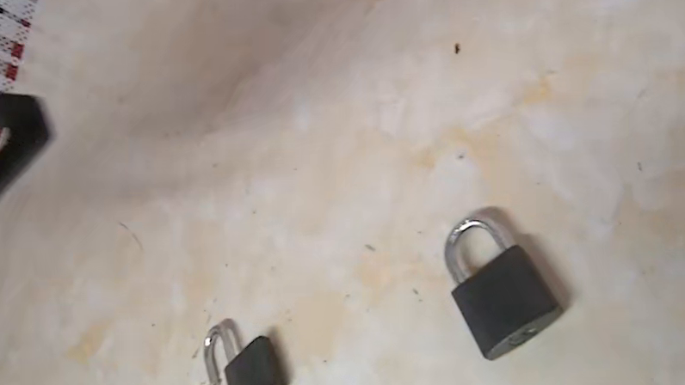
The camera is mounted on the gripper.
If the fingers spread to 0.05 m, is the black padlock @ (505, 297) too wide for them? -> No.
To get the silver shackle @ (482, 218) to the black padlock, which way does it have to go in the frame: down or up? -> Down.
